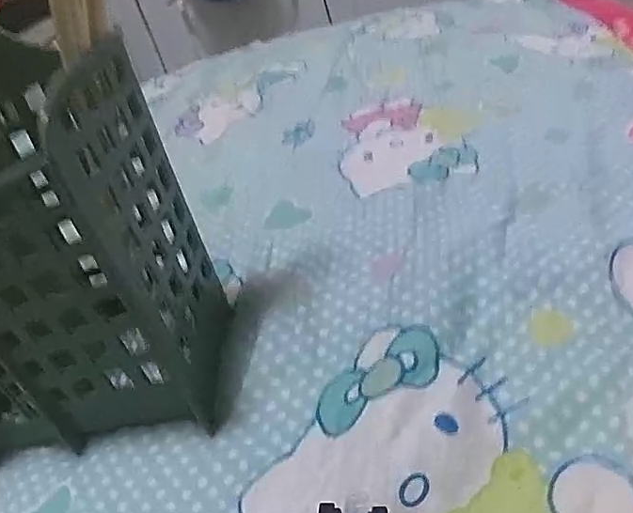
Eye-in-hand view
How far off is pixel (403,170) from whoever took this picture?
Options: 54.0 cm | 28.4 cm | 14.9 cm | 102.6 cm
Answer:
28.4 cm
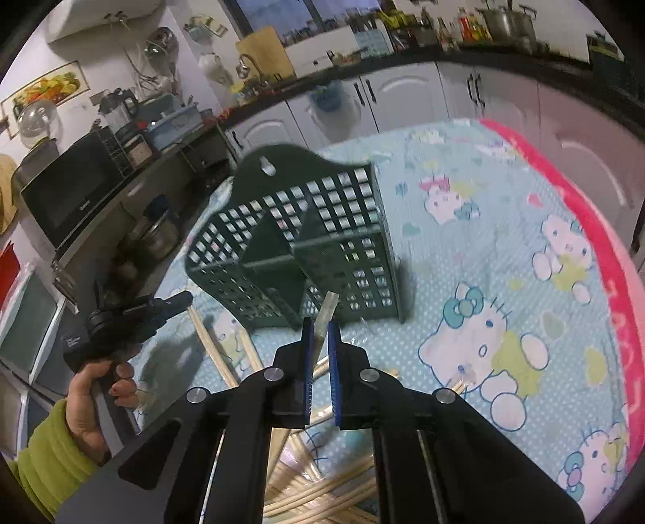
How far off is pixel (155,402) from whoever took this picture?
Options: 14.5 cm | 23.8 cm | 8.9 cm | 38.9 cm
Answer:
23.8 cm
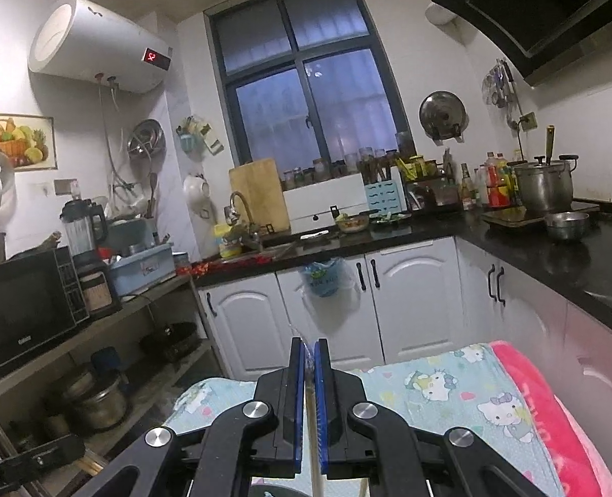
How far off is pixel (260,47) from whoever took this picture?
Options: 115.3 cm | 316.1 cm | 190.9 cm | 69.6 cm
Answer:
190.9 cm
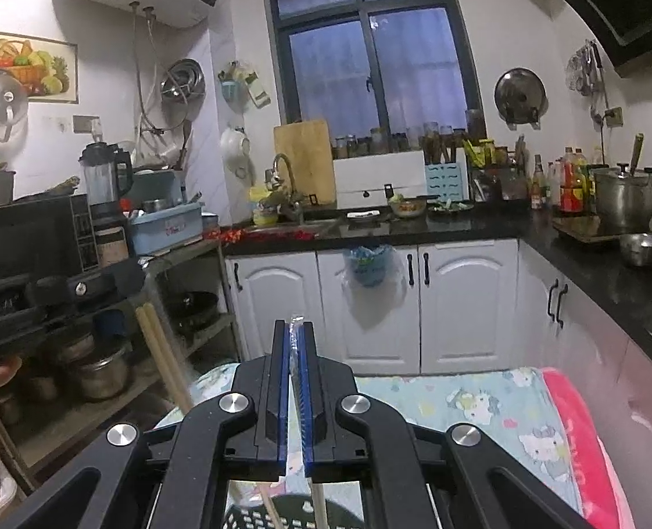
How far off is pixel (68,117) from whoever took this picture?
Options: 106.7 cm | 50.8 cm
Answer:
106.7 cm
